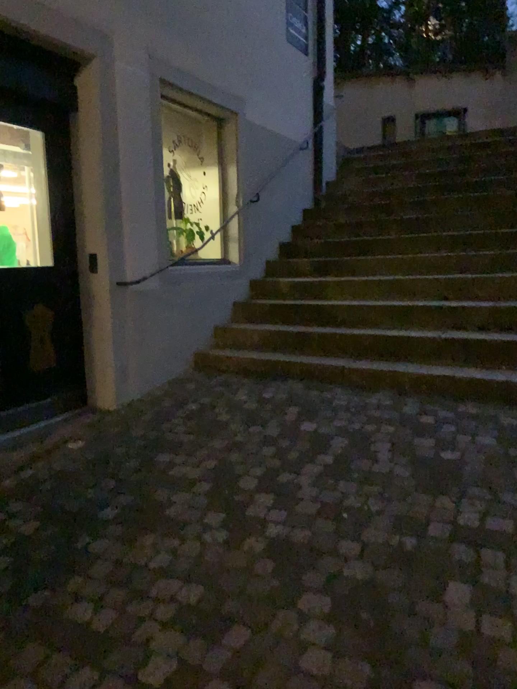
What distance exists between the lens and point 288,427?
3.18m

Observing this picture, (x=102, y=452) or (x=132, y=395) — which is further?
(x=132, y=395)

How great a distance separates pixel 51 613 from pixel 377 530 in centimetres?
119

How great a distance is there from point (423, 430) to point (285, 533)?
110 centimetres

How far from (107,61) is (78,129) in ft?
1.43

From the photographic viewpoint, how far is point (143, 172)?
12.2 feet

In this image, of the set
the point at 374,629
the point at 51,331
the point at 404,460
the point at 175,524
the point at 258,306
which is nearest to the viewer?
the point at 374,629

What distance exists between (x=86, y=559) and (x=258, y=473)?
2.83ft

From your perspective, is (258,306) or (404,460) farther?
(258,306)

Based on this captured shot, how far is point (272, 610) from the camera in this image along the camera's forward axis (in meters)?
1.81

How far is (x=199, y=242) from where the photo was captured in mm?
4777

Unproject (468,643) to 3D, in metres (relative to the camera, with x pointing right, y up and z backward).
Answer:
(0.59, -0.86, -1.61)

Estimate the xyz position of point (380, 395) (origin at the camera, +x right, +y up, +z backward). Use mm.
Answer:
(757, -364, -3533)

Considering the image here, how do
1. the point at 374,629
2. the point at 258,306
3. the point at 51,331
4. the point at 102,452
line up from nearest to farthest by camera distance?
the point at 374,629 → the point at 102,452 → the point at 51,331 → the point at 258,306

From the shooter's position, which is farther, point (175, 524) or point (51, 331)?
point (51, 331)

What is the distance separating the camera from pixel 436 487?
7.89 ft

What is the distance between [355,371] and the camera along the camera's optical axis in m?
3.83

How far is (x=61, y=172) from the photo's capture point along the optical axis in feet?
11.3

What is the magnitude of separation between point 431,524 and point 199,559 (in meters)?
0.88

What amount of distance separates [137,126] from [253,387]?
1.86 metres

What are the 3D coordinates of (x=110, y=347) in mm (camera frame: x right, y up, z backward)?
(-915, -64, -3553)

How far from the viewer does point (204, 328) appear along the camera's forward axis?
14.9ft

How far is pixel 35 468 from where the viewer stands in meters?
2.95
